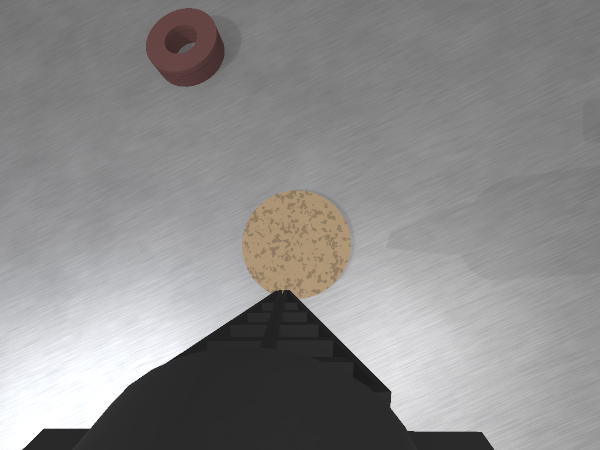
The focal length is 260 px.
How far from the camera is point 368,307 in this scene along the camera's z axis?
0.192 m

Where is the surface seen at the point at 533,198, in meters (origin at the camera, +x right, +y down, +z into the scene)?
(0.175, -0.020, 0.196)

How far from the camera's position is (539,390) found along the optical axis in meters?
0.171

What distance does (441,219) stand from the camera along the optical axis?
0.200m

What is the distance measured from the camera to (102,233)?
0.226m

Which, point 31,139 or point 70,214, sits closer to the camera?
point 70,214

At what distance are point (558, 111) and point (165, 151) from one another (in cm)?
33.2

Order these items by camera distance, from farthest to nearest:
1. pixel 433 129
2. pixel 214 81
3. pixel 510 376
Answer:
pixel 214 81, pixel 433 129, pixel 510 376

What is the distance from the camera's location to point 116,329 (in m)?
0.207

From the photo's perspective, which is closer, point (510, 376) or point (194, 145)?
point (510, 376)

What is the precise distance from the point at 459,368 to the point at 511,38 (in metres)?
0.273

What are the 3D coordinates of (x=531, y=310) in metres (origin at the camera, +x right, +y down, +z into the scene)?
(0.161, 0.060, 0.181)

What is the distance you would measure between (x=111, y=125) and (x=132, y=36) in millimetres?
104

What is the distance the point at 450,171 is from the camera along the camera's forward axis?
0.207 m

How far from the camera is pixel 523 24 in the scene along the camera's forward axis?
0.742ft

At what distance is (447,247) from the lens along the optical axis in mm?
195

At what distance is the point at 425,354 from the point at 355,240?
9.4 cm
